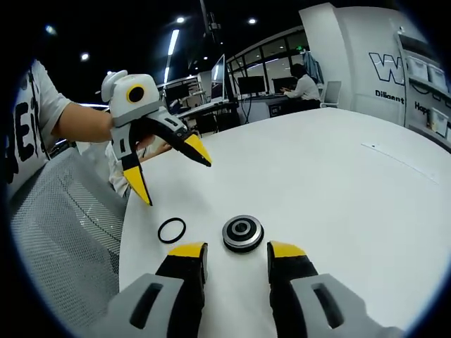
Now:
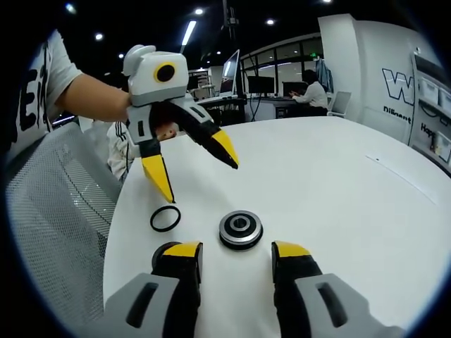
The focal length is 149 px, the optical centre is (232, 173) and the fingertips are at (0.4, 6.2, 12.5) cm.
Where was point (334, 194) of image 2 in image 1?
[330, 188]
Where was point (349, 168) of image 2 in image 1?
[344, 160]
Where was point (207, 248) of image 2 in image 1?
[212, 253]
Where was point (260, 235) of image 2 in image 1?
[261, 237]
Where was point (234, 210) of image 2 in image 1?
[235, 215]
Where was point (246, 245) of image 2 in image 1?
[248, 248]
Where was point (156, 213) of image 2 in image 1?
[162, 226]
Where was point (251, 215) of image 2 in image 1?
[251, 219]
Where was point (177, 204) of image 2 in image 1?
[181, 215]
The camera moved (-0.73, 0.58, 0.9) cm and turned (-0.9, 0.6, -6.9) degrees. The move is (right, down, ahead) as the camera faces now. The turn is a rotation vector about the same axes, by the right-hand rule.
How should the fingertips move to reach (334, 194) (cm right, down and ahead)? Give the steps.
In image 1: (330, 188)
Lens distortion: too large to triangulate
Estimated depth ≈ 18.1 cm
Right of the camera ≈ 14.9 cm
Down from the camera ≈ 3.2 cm
Offset = (right, down, depth) - fingertips = (14.9, 3.2, 18.1) - (0.4, 6.2, 12.5) = (14.5, -3.0, 5.6) cm
Would the fingertips close on that exact spot? no
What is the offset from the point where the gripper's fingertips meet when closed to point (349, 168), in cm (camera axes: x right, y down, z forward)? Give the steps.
In image 1: (344, 160)
Lens distortion: too large to triangulate
Estimated depth ≈ 23.7 cm
Right of the camera ≈ 23.8 cm
Down from the camera ≈ -0.9 cm
Offset = (right, down, depth) - fingertips = (23.8, -0.9, 23.7) - (0.4, 6.2, 12.5) = (23.4, -7.1, 11.2) cm
Would the fingertips close on that exact spot? no
